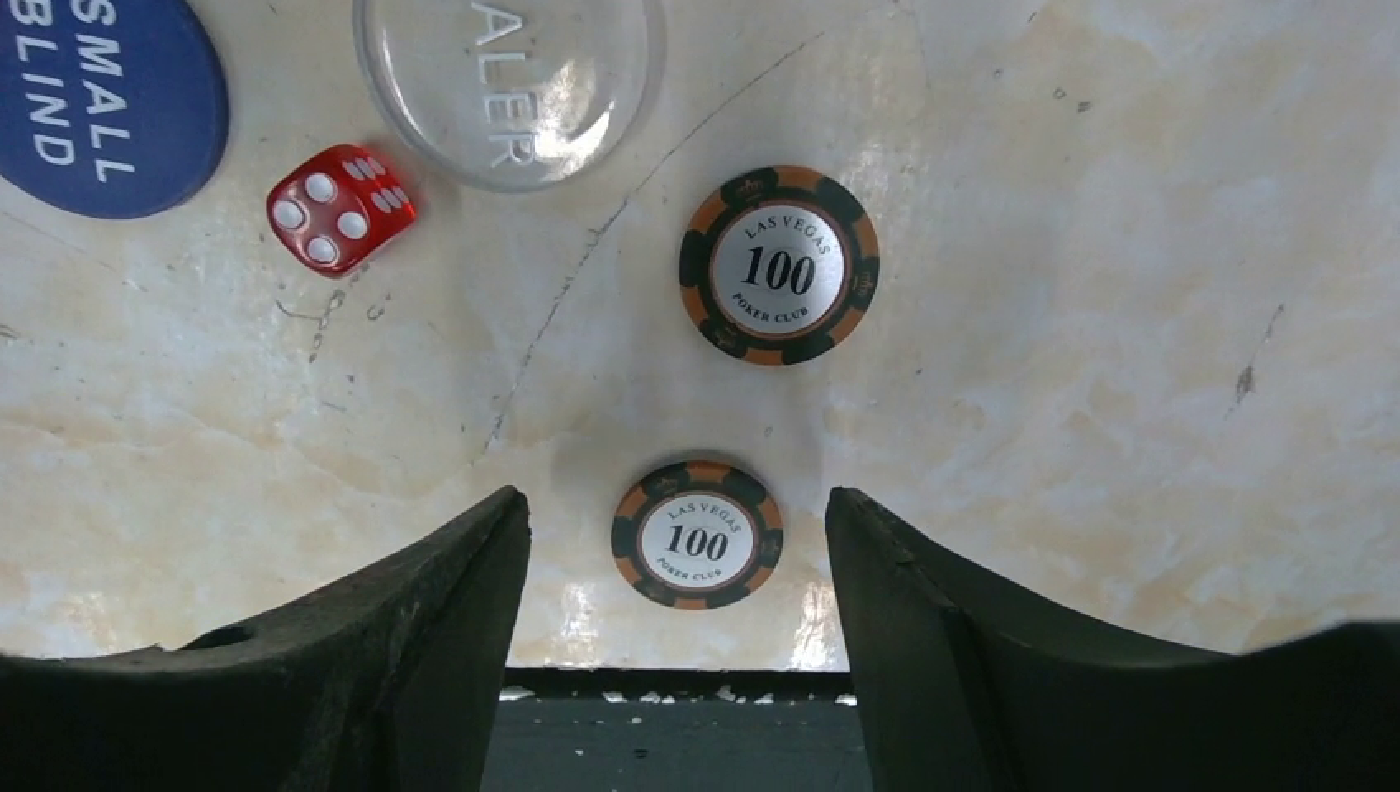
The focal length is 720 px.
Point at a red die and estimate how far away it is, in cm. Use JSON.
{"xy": [342, 210], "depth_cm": 12.0}
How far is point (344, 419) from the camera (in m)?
0.154
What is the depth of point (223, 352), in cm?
14.7
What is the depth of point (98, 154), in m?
0.127
